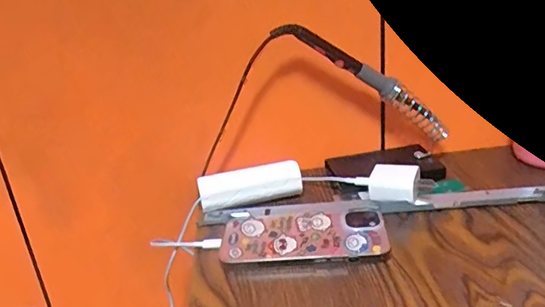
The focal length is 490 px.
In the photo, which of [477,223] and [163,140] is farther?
[163,140]

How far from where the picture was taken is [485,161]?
550mm

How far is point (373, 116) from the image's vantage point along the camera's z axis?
1.783 feet

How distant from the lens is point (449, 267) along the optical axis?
0.386 meters

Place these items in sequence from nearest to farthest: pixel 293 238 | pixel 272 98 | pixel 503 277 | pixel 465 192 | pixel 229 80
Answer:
pixel 503 277 → pixel 293 238 → pixel 465 192 → pixel 272 98 → pixel 229 80

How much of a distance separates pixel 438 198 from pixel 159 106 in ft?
0.973

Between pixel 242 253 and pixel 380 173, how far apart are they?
0.153 m

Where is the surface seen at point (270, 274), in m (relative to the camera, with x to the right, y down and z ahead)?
(-0.001, 0.097, 0.396)

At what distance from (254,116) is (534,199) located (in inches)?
11.08

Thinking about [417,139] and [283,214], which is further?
[417,139]

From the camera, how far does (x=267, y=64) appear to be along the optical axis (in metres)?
0.489

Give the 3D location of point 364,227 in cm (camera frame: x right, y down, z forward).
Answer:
(8.0, 6.4, 42.7)

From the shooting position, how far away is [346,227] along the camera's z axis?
42.8 cm

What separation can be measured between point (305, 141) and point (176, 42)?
6.87 inches

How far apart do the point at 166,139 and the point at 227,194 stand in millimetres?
129

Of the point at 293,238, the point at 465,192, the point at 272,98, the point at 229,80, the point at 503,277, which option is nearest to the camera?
the point at 503,277

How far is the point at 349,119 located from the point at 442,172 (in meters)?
0.112

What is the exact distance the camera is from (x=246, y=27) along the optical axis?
54.5cm

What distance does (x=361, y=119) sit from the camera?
544mm

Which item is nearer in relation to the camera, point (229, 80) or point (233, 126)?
point (233, 126)

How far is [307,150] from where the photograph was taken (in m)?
0.551

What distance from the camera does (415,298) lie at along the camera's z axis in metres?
0.358

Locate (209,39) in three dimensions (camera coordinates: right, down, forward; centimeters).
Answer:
(-6.6, -11.8, 51.1)
